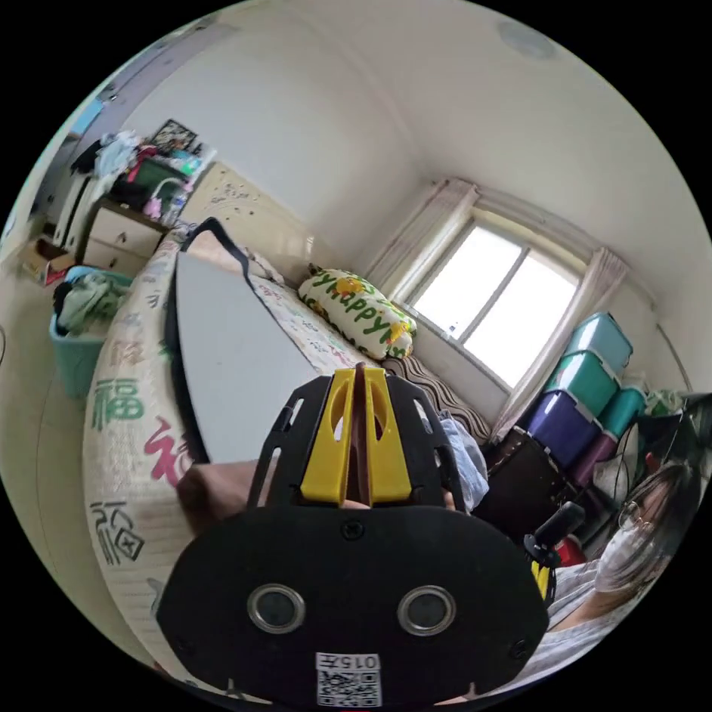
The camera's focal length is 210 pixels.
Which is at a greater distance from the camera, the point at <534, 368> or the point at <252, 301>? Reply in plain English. The point at <534, 368> is farther.
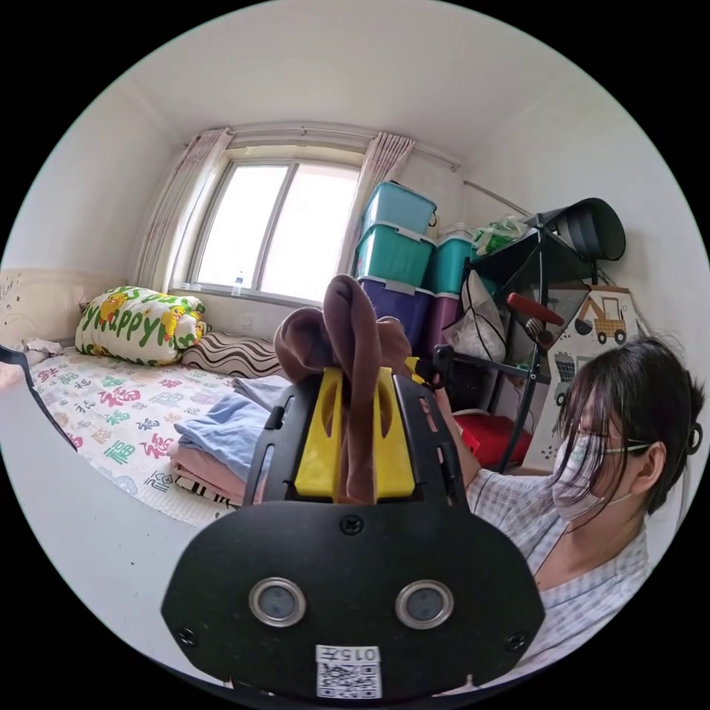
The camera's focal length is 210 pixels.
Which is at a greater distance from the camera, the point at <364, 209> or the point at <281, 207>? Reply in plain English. The point at <281, 207> is farther.
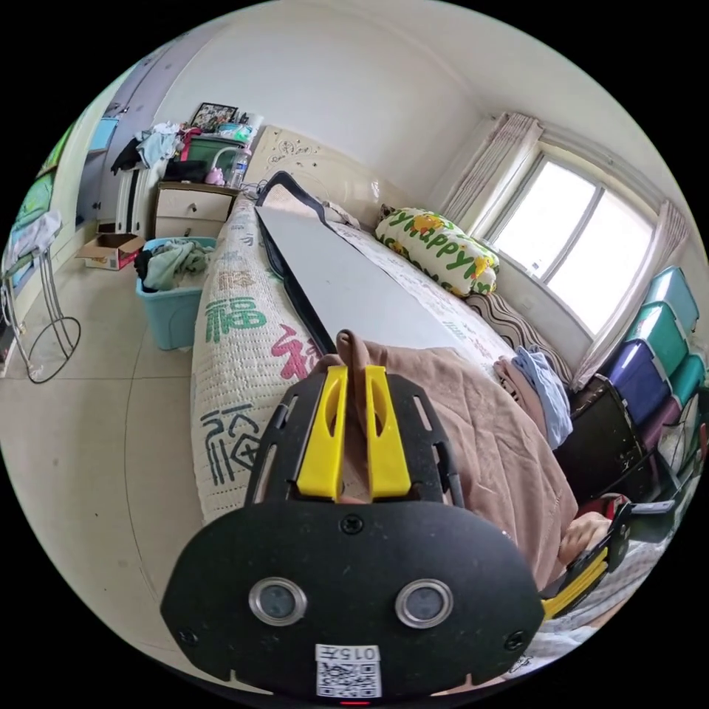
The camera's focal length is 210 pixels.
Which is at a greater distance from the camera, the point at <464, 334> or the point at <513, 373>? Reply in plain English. The point at <464, 334> is farther.
